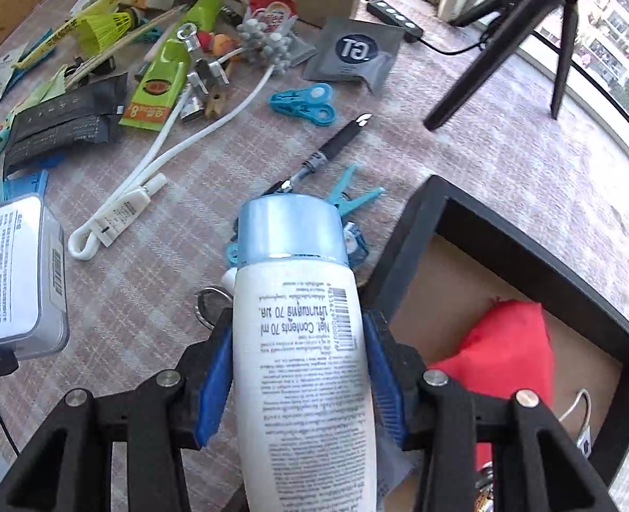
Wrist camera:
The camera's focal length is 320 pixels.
Does the gap between the lens and the bottle at (300,354) exceed 180 mm? Yes or no? Answer: no
Does the gap between the lens and point (174,380) exceed 150 mm? Yes or no? Answer: no
Does the gap between the lens and point (279,494) exceed 44 mm? Yes or no? Answer: yes
Does the gap between the lens and point (280,152) exceed 500 mm? Yes or no? Answer: no
Does the gap between the lens and point (403,222) exceed 100 mm? Yes or no? Answer: yes
